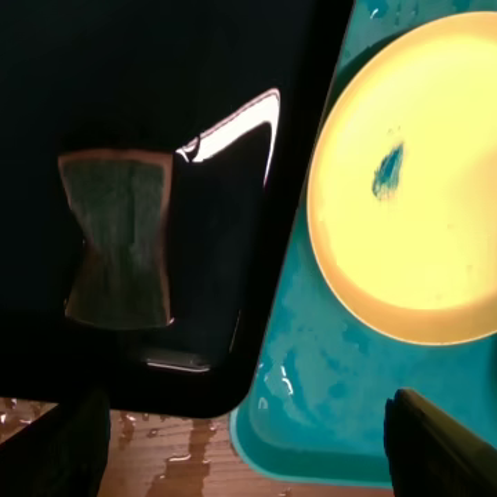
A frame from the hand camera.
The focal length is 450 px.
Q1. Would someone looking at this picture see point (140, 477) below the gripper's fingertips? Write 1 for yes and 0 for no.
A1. 1.

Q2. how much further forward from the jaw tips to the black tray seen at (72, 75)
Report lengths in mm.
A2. 166 mm.

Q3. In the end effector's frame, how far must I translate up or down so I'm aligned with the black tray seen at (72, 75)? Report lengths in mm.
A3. 52 mm up.

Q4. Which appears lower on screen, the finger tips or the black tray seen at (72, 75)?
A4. The finger tips.

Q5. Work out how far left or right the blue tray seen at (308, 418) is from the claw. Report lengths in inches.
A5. 1.6 in to the right.

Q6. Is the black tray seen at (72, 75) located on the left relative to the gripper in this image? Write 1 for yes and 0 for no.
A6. 1

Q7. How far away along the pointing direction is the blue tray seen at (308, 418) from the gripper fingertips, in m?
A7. 0.150 m.

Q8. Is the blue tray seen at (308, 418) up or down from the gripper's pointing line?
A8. Down.

